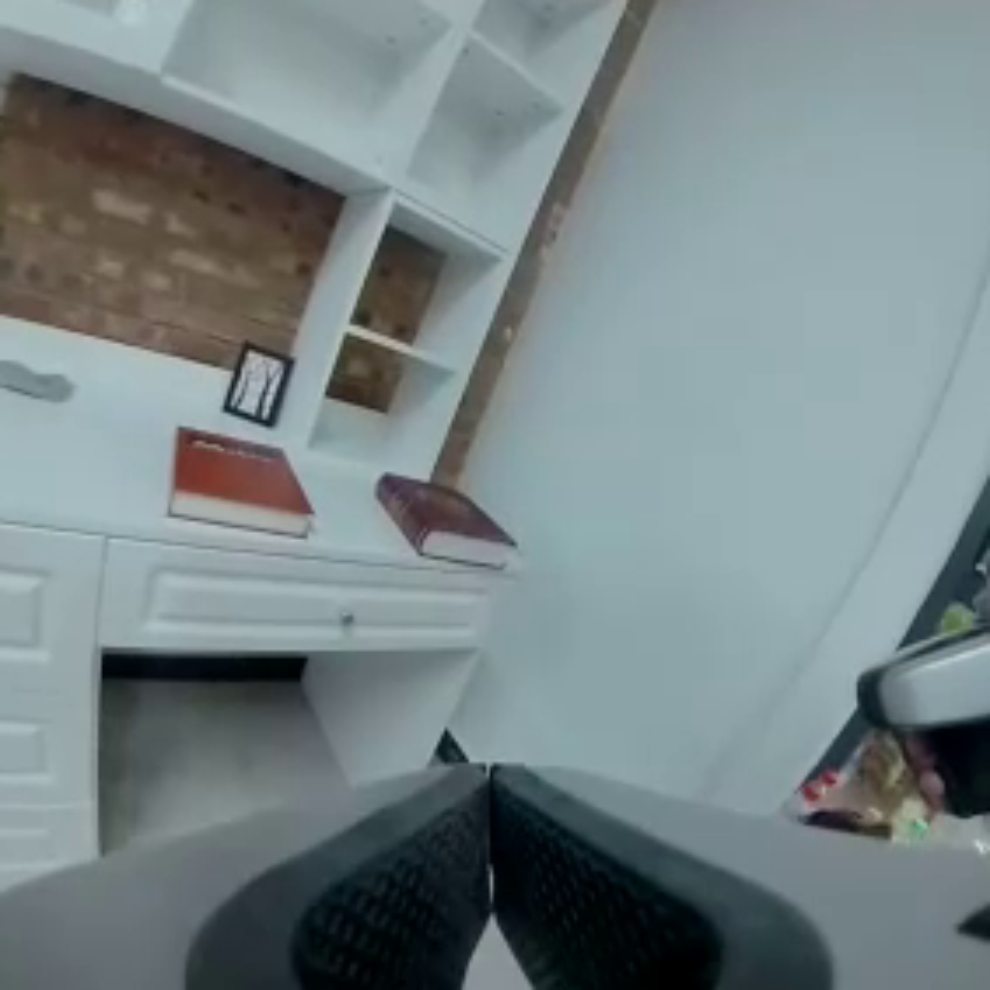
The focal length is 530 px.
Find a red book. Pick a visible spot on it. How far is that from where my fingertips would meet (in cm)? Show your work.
Where the fingertips would meet: pixel (518, 752), depth ≈ 11.0 cm
Red book: pixel (225, 481), depth ≈ 61.5 cm
Ahead = object depth − fingertip depth = 61.5 − 11.0 = 50.5 cm
Right of the fingertips ≈ -32.4 cm
Down from the fingertips ≈ -8.9 cm
Straight-line distance = √(ahead² + right² + down²) = √(50.5² + (-32.4)² + (-8.9)²) = 60.7 cm
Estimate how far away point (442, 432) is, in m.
1.099
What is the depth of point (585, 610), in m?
1.157
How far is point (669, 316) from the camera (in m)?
1.081
